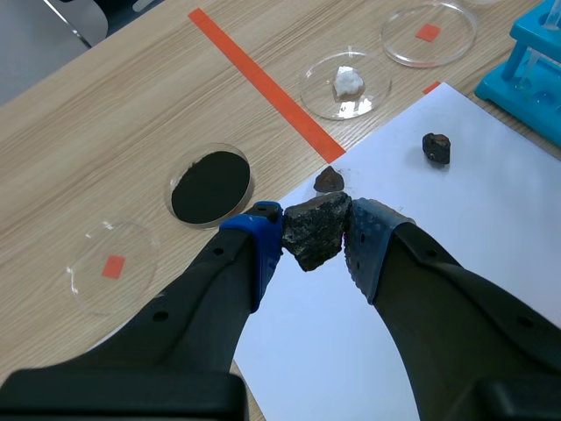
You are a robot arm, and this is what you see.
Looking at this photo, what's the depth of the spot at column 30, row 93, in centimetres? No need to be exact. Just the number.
48
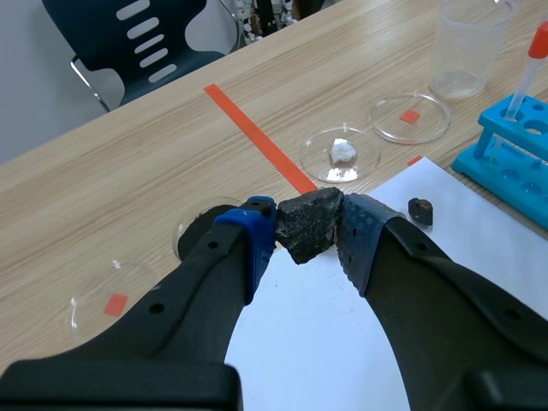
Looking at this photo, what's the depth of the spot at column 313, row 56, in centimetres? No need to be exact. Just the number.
53
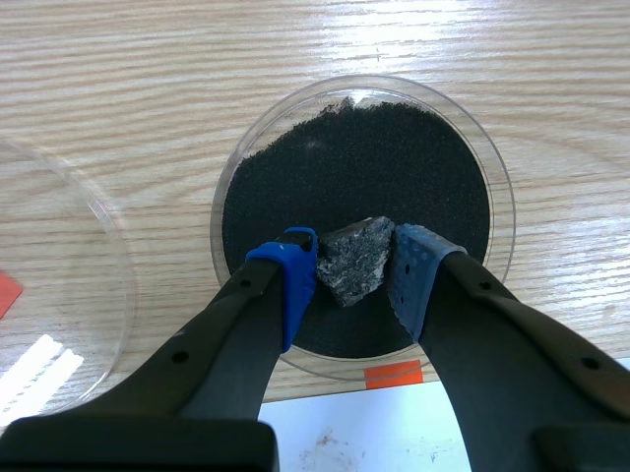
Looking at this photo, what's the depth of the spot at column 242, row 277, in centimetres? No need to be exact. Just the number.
10
